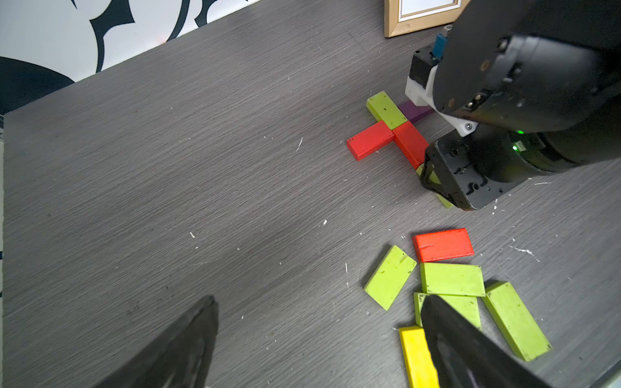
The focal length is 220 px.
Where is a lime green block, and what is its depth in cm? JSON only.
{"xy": [529, 344], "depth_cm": 20.9}
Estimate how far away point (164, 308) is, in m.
0.259
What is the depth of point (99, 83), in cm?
41.2
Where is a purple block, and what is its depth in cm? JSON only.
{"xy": [415, 112], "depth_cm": 30.9}
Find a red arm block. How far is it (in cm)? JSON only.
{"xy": [412, 144], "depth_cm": 29.1}
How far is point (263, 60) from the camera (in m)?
0.393
